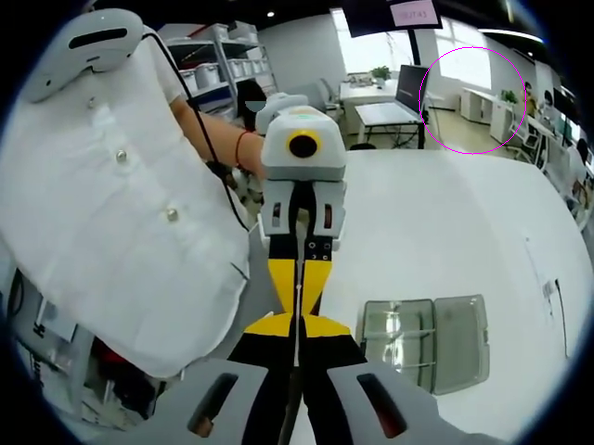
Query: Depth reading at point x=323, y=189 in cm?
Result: about 18.2 centimetres
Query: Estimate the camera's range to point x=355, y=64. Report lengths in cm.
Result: about 311.3 centimetres
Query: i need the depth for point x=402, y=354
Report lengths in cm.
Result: about 23.5 centimetres
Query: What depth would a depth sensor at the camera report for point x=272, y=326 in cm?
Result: about 9.0 centimetres
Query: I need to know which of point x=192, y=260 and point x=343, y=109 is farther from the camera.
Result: point x=343, y=109
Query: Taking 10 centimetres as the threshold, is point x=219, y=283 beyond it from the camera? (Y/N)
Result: Y
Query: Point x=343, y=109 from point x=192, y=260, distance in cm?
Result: about 291.1 centimetres
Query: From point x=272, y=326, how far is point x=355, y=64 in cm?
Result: about 491.2 centimetres
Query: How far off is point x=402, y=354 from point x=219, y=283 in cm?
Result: about 29.8 centimetres
